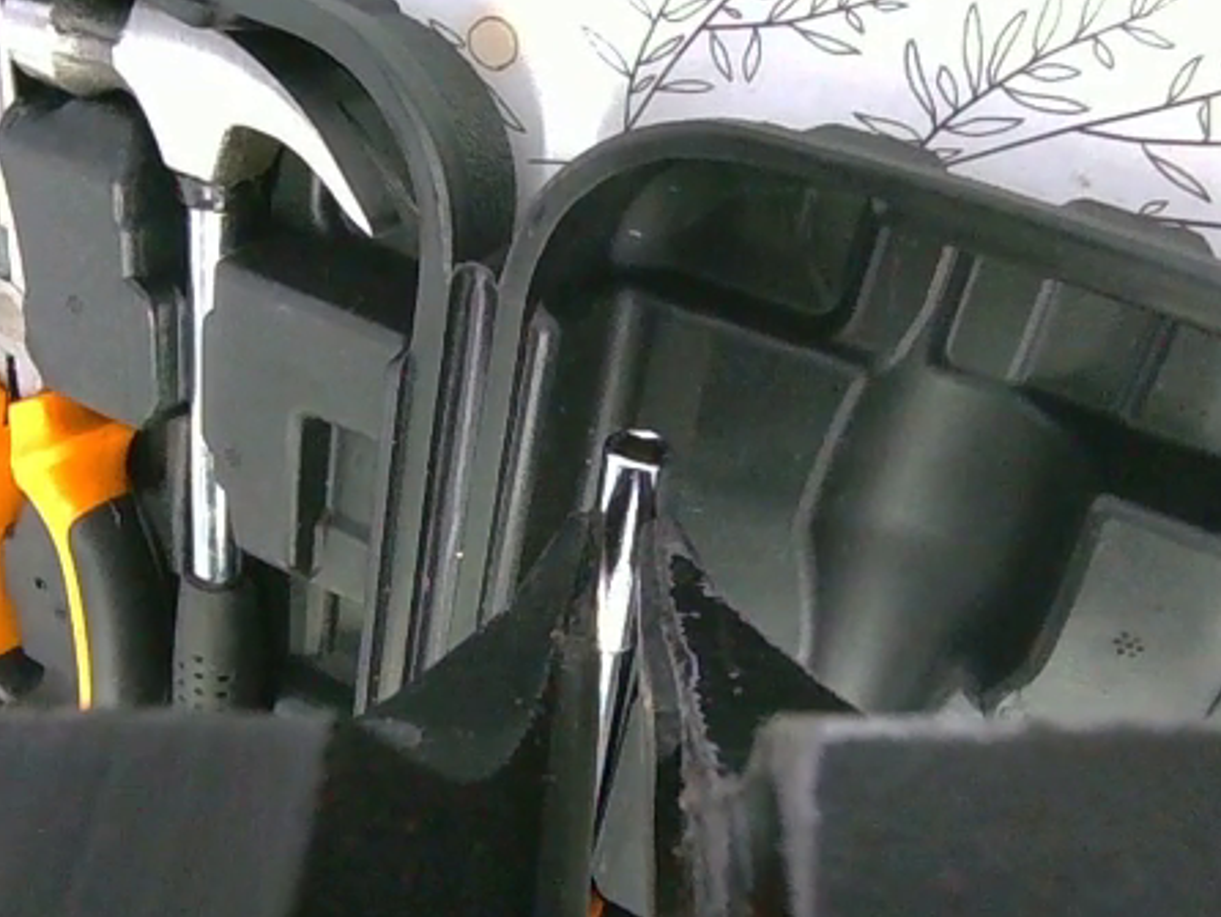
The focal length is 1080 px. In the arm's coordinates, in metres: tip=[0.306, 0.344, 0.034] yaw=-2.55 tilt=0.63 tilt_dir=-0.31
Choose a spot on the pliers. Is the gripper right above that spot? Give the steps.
Pliers: at (26, 444)
Going straight down, the gripper lands at: (660, 496)
Offset right in the image ≈ -0.124 m
Offset up in the image ≈ -0.009 m, after correcting for the viewing angle (in raw pixels, the point is above the landing spot)
Image right, in the arm's axes = (cos(yaw), sin(yaw)) = (cos(-2.55), sin(-2.55)) = (-0.830, -0.558)
Image up, in the arm's axes = (-sin(yaw), cos(yaw)) = (0.558, -0.830)
Move = offset right * image right + offset up * image up = -0.124 * (-0.830, -0.558) + (-0.009) * (0.558, -0.830) = (0.098, 0.077) m
Goal = tip + move = (0.306, 0.344) + (0.098, 0.077) = (0.404, 0.421) m
Length of the move = sqrt(0.098^2 + 0.077^2) = 0.125 m
Lined up (within 0.02 m)? 0.125 >= 0.02, so no
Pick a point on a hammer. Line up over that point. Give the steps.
Hammer: at (220, 116)
Going straight down, the gripper lands at: (660, 496)
Offset right in the image ≈ -0.065 m
Offset up in the image ≈ 0.054 m
Image right, in the arm's axes = (cos(yaw), sin(yaw)) = (cos(-2.55), sin(-2.55)) = (-0.830, -0.558)
Image up, in the arm's axes = (-sin(yaw), cos(yaw)) = (0.558, -0.830)
Move = offset right * image right + offset up * image up = -0.065 * (-0.830, -0.558) + 0.054 * (0.558, -0.830) = (0.084, -0.009) m
Goal = tip + move = (0.306, 0.344) + (0.084, -0.009) = (0.390, 0.335) m
Length of the move = sqrt(0.084^2 + (-0.009)^2) = 0.084 m
Lined up before the move (within 0.02 m)? 0.084 >= 0.02, so no
